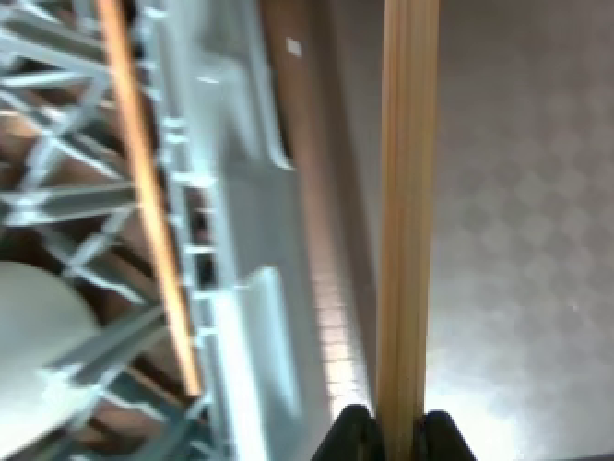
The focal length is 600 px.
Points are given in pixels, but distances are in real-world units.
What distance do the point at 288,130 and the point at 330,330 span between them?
0.090 m

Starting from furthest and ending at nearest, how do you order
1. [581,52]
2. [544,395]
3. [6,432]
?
[544,395] → [581,52] → [6,432]

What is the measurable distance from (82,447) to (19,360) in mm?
80

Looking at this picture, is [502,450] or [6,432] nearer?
[6,432]

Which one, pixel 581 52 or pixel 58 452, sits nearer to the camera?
pixel 581 52

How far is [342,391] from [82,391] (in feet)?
0.347

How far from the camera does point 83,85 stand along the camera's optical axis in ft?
0.878

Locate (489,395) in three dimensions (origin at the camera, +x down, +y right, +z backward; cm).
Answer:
(7.6, 8.5, -26.7)

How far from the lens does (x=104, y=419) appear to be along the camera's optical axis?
11.17 inches

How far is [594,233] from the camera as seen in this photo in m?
0.252

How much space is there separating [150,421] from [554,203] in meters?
0.204

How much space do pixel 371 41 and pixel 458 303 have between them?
12.1 cm

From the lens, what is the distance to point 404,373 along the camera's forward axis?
0.089 metres

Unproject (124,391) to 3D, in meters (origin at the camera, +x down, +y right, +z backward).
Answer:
(0.069, -0.076, -0.271)

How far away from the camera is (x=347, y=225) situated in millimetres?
265

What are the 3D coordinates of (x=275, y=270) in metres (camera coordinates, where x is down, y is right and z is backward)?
(0.013, -0.010, -0.207)

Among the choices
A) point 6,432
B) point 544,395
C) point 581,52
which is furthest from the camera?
point 544,395

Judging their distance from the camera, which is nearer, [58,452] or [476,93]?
[476,93]

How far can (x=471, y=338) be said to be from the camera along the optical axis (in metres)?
0.265

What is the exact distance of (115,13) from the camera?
22.8 cm

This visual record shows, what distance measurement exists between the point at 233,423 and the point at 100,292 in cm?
11.0

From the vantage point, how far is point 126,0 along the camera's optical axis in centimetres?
23.7

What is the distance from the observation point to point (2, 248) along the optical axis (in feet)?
0.919
